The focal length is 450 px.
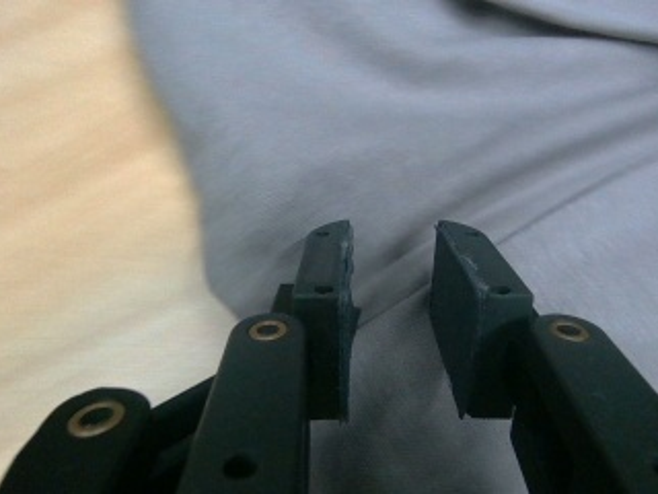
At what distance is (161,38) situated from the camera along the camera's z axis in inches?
5.77

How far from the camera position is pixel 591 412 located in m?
0.052

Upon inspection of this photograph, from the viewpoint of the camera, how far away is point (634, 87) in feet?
0.390

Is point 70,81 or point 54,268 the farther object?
point 70,81

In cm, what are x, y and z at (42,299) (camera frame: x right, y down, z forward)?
(-7.3, 1.3, 11.7)

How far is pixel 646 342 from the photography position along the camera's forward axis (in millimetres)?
88

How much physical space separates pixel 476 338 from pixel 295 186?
5.4 cm

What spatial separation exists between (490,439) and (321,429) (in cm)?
3.2

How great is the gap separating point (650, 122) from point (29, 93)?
183 mm

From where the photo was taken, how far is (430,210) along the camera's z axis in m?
0.103

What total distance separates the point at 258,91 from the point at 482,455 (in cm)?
10.3

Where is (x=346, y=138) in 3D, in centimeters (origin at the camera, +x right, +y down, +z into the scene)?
(0.5, -2.7, 11.2)

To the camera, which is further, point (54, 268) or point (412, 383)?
point (54, 268)

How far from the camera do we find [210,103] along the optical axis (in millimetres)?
120

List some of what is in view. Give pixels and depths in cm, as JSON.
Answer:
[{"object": "grey cloth", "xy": [552, 155], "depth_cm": 10.8}]

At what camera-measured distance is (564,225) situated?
100 mm

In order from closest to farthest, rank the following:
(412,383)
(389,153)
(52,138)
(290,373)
(290,373) < (412,383) < (389,153) < (52,138)

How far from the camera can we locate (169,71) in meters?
0.133
